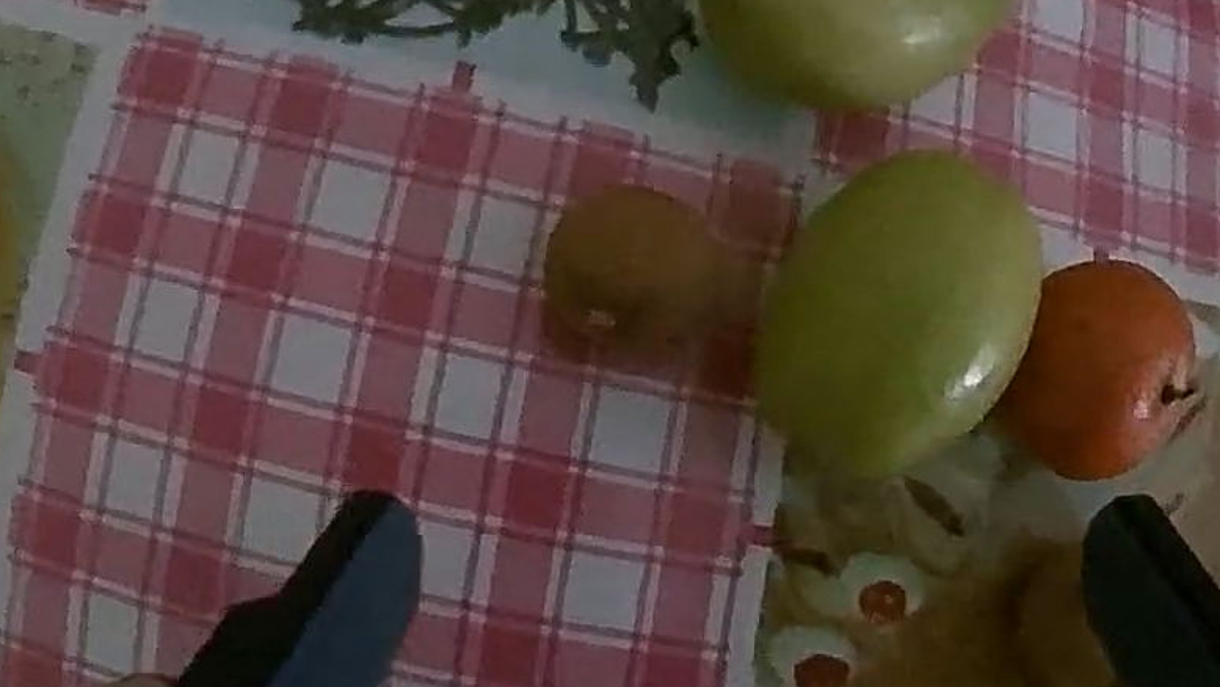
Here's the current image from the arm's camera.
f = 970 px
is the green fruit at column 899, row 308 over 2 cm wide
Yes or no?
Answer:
yes
